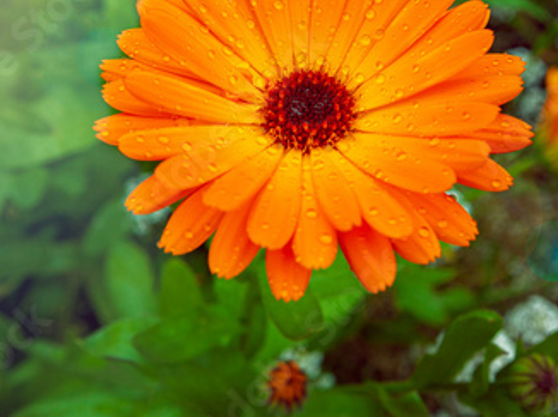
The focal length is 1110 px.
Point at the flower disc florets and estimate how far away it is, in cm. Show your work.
Position in the image: (308, 110)
Endpoints: (262, 113), (353, 106)
Apparent size = sqrt((353 - 262)**2 + (113 - 106)**2) = 91 px
Actual size ~ 1.5 cm
Depth = focal length * actual size / apparent size = 1110 * 1.5 / 91 = 18.3 cm
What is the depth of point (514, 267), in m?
0.241
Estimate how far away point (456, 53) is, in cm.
14.8
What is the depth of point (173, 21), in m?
0.151
